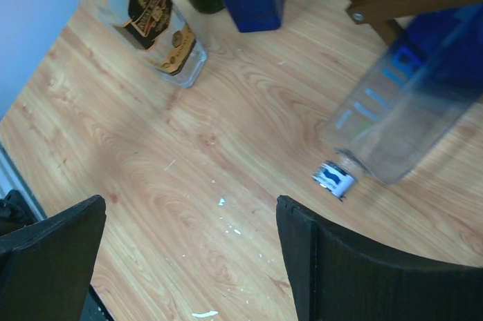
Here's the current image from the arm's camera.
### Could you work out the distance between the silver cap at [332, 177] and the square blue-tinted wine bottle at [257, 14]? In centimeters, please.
23.2

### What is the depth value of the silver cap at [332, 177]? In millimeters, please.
248

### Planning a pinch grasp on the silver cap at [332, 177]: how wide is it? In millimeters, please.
28

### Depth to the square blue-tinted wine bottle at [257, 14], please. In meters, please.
0.365

